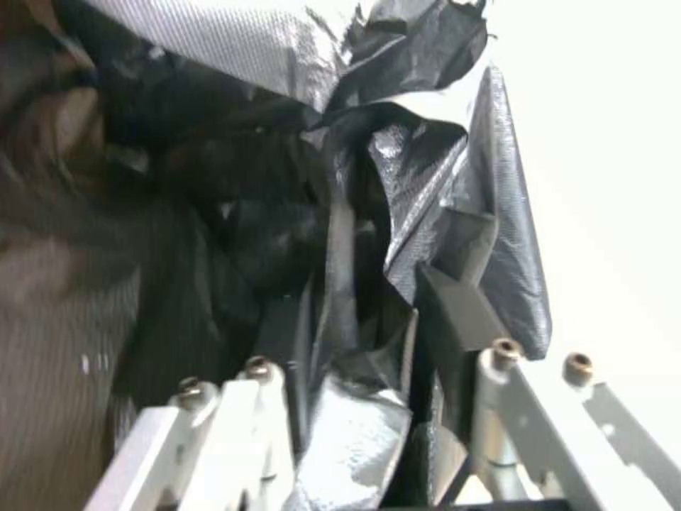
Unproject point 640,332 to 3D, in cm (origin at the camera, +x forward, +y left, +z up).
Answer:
(25.6, -22.1, -4.3)

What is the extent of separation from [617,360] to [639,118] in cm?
13.6

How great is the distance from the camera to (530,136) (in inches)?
10.65

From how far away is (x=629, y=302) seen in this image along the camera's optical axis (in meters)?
0.257

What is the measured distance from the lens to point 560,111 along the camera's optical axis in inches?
10.45

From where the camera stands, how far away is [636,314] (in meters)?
0.256

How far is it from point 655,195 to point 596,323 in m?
0.080

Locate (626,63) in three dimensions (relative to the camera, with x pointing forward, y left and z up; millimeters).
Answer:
(253, -209, 106)

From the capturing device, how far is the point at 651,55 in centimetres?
25.0

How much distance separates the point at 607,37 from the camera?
25.6 centimetres

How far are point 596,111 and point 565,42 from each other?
46 mm

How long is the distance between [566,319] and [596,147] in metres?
0.100

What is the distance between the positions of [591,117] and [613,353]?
13.5cm

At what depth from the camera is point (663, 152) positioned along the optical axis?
0.249 m

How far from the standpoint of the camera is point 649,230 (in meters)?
0.253

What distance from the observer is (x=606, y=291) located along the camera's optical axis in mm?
261

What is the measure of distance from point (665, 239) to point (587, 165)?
0.066 meters

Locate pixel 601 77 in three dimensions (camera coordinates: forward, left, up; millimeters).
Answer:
(258, -194, 100)
